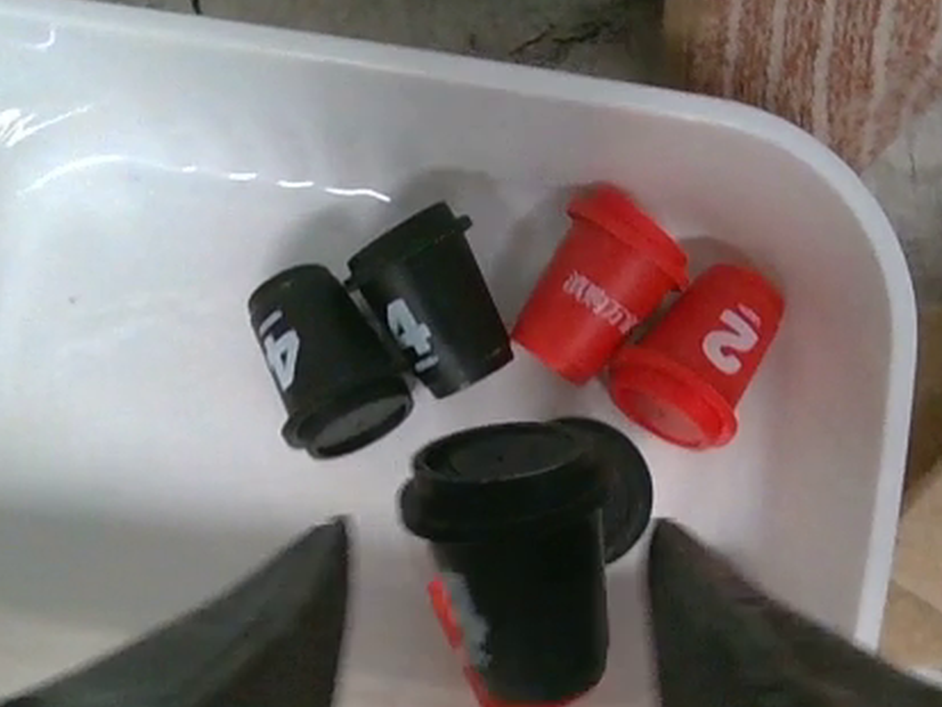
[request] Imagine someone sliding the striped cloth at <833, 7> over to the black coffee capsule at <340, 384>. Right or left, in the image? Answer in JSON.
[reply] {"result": "left"}
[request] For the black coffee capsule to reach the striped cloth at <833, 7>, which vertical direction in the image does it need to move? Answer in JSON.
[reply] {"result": "up"}
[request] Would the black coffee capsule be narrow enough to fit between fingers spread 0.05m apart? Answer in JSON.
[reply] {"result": true}
